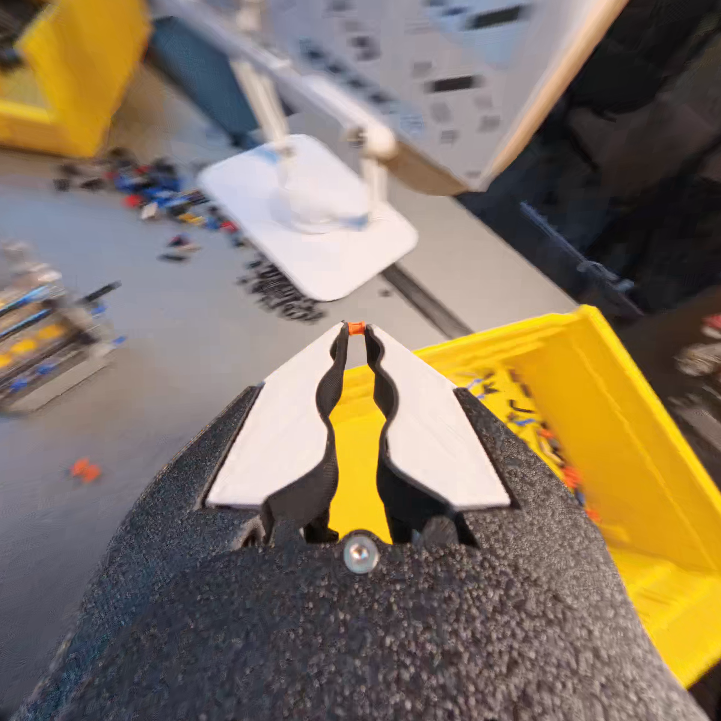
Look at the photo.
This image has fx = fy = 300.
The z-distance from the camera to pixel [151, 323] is 11.1 in.
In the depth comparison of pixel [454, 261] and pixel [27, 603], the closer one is pixel [27, 603].
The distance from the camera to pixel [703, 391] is 10.7 in.
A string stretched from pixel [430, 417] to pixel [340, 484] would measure 7.9 in.
